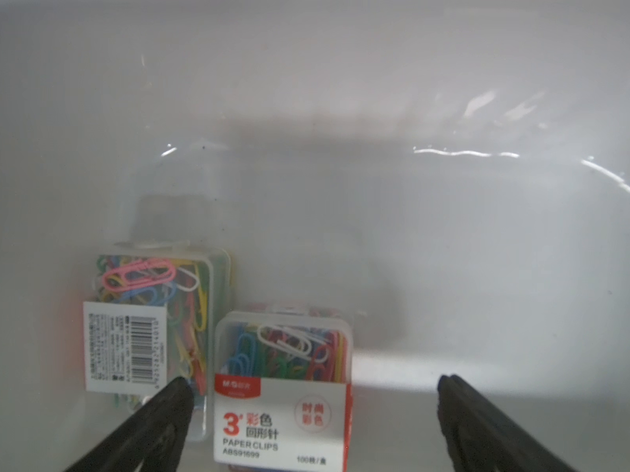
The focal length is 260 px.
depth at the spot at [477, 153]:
4.2 inches.
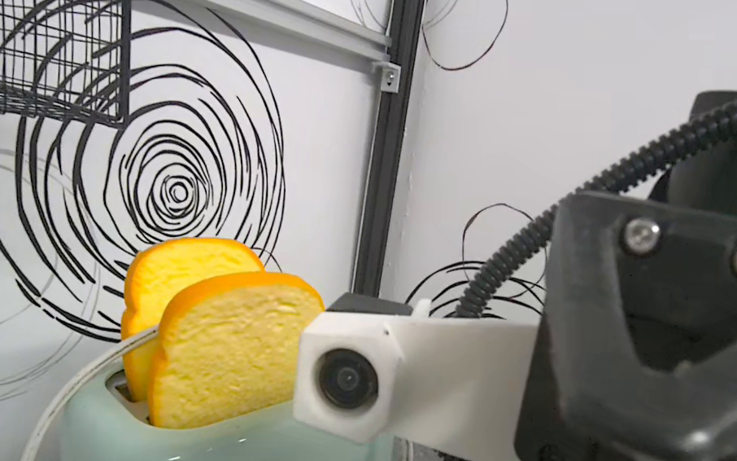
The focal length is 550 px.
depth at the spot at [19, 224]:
18.3 inches.
